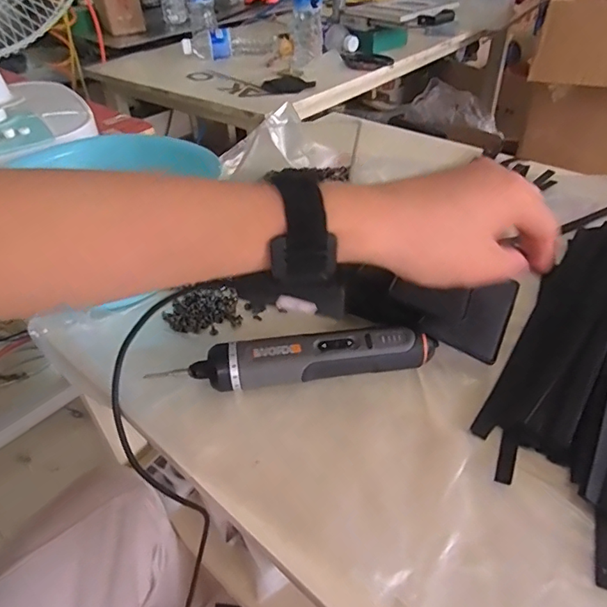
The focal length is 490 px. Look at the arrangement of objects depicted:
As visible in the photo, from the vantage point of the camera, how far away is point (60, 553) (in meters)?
0.508

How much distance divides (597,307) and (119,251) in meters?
0.362

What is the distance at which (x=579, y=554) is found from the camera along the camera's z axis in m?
0.274

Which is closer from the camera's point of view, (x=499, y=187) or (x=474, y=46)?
(x=499, y=187)

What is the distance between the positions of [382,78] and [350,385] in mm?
898

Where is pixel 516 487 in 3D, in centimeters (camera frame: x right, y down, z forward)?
(13.3, 11.5, 30.5)

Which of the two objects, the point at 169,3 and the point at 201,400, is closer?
the point at 201,400

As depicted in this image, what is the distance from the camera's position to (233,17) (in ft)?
4.602

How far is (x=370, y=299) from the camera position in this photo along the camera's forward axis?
1.266 ft

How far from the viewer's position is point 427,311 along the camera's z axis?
0.374 metres

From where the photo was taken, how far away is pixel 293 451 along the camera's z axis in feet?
1.110

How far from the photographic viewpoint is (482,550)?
0.280 m

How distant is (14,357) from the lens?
1504mm

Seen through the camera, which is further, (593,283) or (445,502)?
(593,283)

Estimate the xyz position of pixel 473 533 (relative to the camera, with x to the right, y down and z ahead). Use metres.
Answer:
(0.100, 0.135, 0.287)

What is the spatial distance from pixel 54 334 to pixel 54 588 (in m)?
0.268

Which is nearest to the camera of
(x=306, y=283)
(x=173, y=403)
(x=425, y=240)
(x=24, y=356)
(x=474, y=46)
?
(x=425, y=240)

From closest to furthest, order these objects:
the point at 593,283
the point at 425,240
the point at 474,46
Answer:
the point at 425,240 → the point at 593,283 → the point at 474,46

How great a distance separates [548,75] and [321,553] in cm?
121.0

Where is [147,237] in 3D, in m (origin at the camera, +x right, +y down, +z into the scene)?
(-0.080, -0.034, 0.250)

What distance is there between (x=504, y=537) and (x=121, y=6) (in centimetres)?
150.2

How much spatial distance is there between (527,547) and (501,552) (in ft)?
0.050

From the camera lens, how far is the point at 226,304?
0.453 meters
